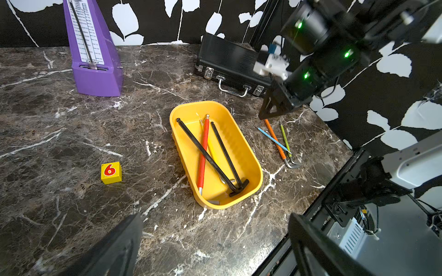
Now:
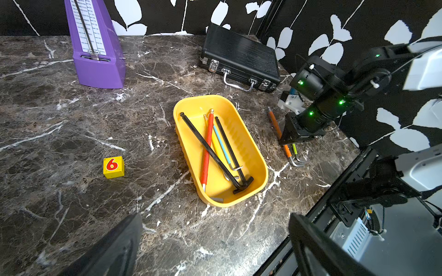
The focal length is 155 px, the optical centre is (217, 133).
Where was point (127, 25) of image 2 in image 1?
[124, 35]
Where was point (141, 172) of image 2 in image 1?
[138, 177]
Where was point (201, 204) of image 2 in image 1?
[198, 207]
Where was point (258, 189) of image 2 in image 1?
[253, 191]
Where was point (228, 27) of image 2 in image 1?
[223, 36]
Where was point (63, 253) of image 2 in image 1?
[60, 259]
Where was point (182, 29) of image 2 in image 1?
[178, 38]
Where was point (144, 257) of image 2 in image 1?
[142, 261]
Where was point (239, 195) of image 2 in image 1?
[235, 197]
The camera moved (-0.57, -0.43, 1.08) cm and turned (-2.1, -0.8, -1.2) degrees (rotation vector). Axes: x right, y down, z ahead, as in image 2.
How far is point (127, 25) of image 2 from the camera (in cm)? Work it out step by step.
Match in image 1: (124, 35)
Lens distortion: small, but non-square pixels can throw off triangulation
Estimated depth ≈ 50.4 cm
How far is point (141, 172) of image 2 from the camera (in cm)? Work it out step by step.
Match in image 1: (138, 177)
Lens distortion: small
With the camera's turn undone = (138, 177) rotated by (2.1, 0.8, 1.2) degrees = (141, 169)
Disparity in y = 169 - 172 = -3 px, too small to triangulate
Estimated depth ≈ 31.7 cm
